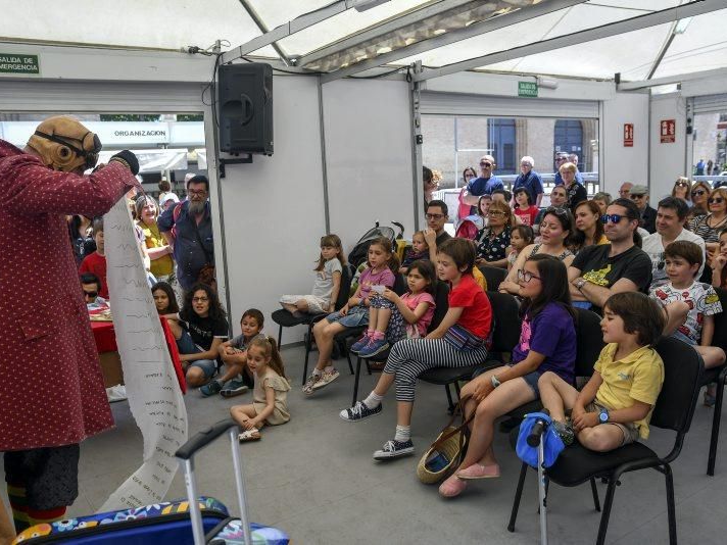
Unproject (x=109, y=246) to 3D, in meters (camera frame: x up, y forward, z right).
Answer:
(0.10, 2.41, -0.93)

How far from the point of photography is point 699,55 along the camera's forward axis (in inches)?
282

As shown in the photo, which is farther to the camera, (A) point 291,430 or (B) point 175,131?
(B) point 175,131

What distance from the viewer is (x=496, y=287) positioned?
4657mm

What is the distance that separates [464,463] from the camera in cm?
307

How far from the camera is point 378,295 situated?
4.31m

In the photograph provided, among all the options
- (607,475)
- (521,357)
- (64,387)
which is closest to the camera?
(64,387)

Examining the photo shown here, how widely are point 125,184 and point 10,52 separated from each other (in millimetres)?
3296

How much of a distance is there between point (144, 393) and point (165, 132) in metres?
9.10

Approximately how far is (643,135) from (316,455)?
687cm

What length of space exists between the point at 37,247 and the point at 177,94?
367cm

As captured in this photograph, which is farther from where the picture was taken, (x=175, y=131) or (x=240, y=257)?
(x=175, y=131)

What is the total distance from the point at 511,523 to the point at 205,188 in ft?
12.8

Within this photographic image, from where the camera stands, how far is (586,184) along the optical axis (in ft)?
35.2

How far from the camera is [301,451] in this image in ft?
12.1

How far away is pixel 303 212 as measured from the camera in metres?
5.95

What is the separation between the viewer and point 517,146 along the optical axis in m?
27.8

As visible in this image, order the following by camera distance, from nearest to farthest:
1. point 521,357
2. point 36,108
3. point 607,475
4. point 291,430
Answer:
point 607,475 → point 521,357 → point 291,430 → point 36,108

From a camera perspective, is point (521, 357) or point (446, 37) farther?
point (446, 37)

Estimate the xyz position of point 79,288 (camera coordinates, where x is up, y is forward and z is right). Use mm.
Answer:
(-52, 2141, -926)

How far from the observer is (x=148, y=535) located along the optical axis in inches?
63.0

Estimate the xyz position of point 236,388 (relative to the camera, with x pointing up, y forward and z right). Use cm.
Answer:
(-82, 465, -90)

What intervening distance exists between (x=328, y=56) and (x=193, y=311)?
229cm
